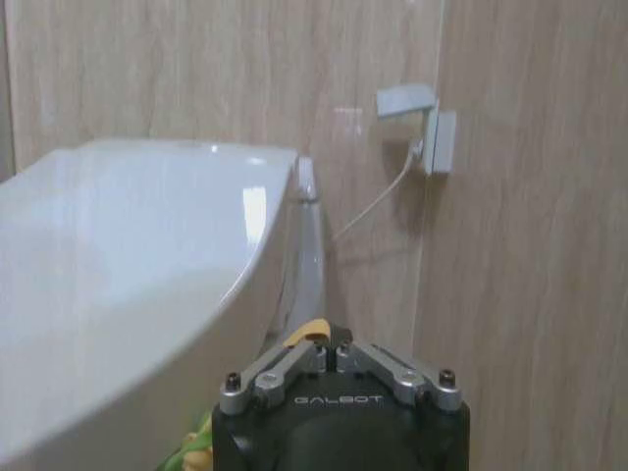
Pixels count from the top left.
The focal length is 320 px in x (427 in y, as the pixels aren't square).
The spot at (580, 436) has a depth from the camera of 26.9 centimeters.
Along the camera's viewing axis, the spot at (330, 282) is 77.5 centimeters out.
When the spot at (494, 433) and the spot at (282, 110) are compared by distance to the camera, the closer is the spot at (494, 433).
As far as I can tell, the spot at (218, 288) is 27.6 centimeters from the camera.
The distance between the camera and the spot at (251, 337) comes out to 30.8 centimeters.
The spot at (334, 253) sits 77.1 centimeters from the camera.
